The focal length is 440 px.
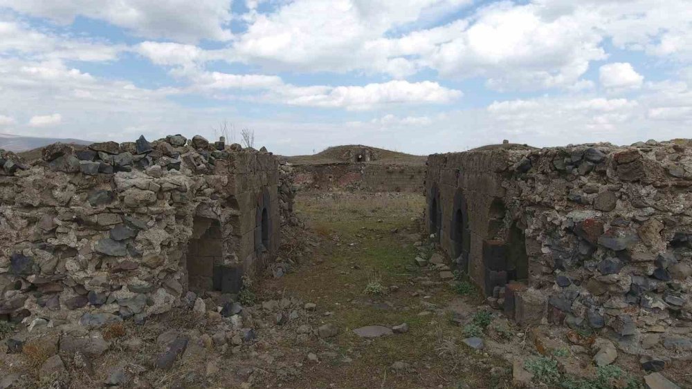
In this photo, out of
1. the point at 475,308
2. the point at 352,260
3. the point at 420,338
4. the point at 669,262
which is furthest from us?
the point at 352,260

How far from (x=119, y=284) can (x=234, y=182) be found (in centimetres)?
220

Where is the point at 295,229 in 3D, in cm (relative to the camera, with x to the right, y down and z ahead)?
(-126, 87, 1102)

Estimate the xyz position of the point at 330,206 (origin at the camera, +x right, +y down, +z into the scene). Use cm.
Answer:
(-61, 46, 1733)

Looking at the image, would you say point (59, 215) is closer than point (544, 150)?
Yes

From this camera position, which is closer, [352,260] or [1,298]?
[1,298]

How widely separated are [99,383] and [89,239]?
1.50 metres

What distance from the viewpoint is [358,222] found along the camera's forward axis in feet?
45.6

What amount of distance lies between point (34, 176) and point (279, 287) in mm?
3896

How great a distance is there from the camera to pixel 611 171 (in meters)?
4.50

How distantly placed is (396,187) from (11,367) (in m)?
22.0

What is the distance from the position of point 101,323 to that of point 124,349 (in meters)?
0.39

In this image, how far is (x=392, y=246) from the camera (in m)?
10.8

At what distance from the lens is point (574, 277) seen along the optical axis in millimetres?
4809

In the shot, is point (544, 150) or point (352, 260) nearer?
point (544, 150)

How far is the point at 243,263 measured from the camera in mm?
6625

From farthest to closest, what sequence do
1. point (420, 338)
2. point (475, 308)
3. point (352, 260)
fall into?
point (352, 260), point (475, 308), point (420, 338)

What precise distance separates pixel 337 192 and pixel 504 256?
1731 cm

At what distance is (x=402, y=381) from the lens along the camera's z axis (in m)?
4.26

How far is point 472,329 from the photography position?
17.2ft

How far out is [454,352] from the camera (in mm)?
4738

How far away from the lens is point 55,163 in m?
4.54

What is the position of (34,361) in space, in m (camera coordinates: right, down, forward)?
(-2.70, 1.45, 3.81)
